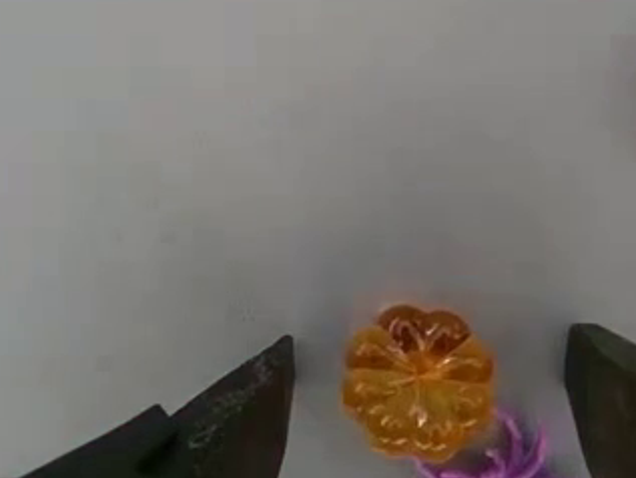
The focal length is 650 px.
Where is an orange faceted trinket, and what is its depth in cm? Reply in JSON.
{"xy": [418, 362], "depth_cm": 9.7}
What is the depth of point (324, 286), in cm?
10.6
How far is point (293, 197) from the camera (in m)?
0.10
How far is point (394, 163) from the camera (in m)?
0.10
